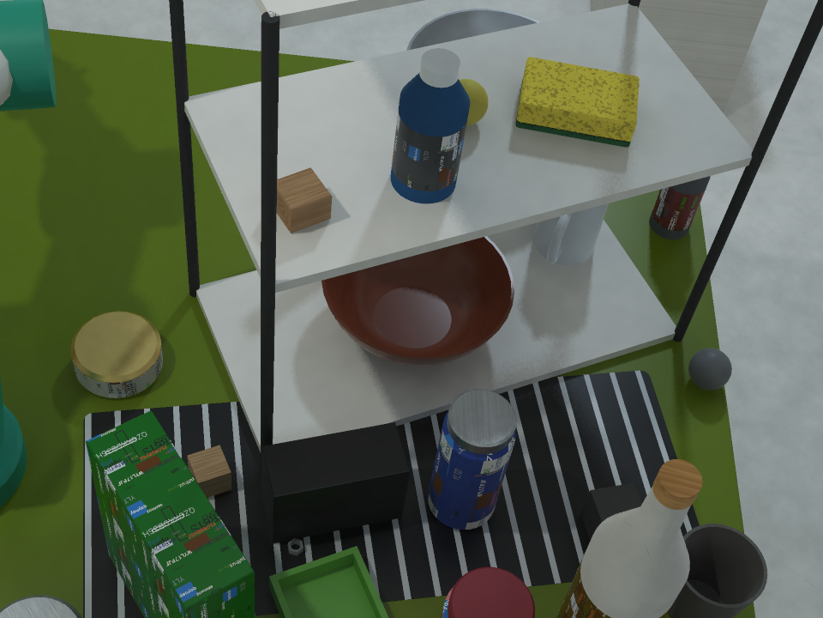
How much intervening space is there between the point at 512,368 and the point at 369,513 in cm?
22.6

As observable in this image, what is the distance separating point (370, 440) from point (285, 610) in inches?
6.37

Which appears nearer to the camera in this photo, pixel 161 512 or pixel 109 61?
pixel 161 512

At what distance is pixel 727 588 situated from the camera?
1109 mm

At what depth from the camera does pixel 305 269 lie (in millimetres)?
966

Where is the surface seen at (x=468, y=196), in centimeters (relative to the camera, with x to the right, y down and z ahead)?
(4.7, -9.3, 103.2)

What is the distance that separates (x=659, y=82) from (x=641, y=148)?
93 millimetres

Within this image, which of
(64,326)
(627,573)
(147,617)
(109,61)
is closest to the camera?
(627,573)

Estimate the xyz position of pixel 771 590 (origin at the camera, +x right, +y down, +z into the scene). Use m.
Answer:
(0.528, 0.412, 1.823)

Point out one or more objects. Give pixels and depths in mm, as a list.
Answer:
- jar [471, 458]: 1041 mm
- nut [293, 542]: 1114 mm

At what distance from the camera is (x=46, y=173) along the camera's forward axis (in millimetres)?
1364

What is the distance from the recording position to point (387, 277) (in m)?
1.295

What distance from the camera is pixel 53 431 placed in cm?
116.5

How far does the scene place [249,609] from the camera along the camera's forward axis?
3.067 ft

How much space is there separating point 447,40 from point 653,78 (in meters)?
0.366

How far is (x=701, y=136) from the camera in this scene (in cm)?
110.5

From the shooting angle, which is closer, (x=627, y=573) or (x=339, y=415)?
(x=627, y=573)

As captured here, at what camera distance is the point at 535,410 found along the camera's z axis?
1.232 m
